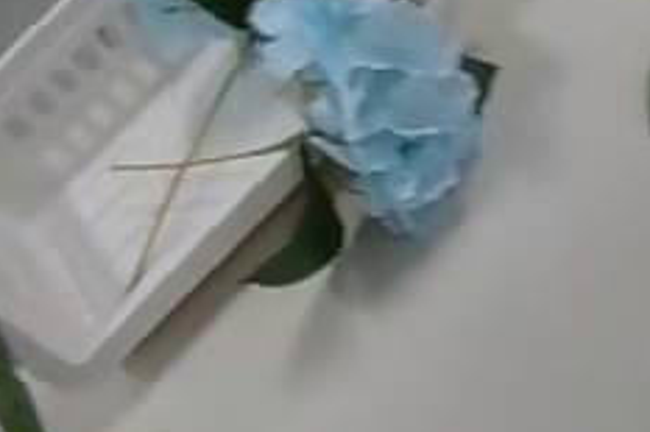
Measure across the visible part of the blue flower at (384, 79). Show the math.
Physical size ≈ 9.4 cm
Edges: (313, 134), (446, 33)
Apparent size = sqrt((446 - 313)^2 + (134 - 33)^2) = 167 px
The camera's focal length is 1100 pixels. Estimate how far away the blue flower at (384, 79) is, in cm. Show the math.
Distance from the camera = focal length * physical size / apparent size = 1100 * 9.4 / 167 = 61.9 cm
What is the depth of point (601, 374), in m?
0.51
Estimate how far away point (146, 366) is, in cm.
69.6
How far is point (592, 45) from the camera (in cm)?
65.3
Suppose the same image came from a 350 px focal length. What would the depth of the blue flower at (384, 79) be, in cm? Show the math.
Distance from the camera = focal length * physical size / apparent size = 350 * 9.4 / 167 = 19.7 cm
